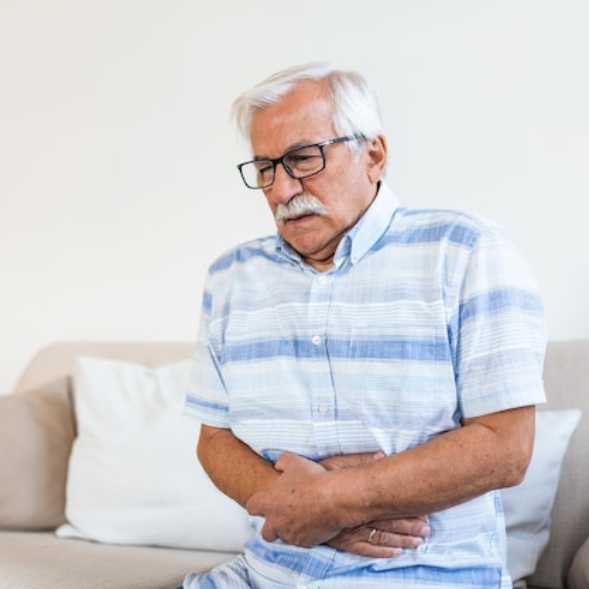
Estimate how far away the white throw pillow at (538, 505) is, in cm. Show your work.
Endpoints: (556, 410), (512, 579)
Actual size ≈ 31.9 cm
Size in the image = √((556 - 512)² + (579 - 410)²) = 175 px
Focal length ≈ 1080 px
Distance from the camera = focal length × actual size / size in the image = 1080 × 31.9 / 175 = 196.9 cm
